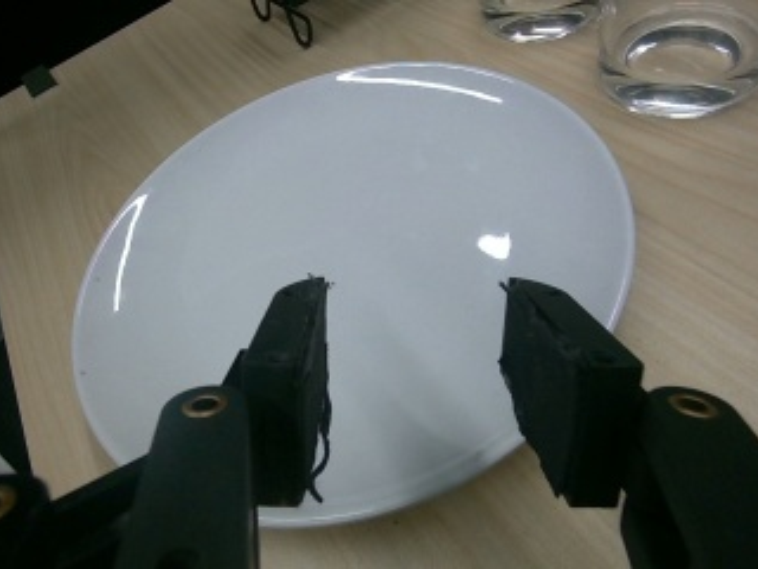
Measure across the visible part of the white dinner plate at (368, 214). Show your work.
Physical size: about 19.1 cm
Opposite edges: (80, 403), (626, 185)
Size in the image = sqrt((626 - 80)^2 + (403 - 185)^2) = 588 px
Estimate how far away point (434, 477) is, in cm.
12.7
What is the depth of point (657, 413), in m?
0.066
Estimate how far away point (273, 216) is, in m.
0.225
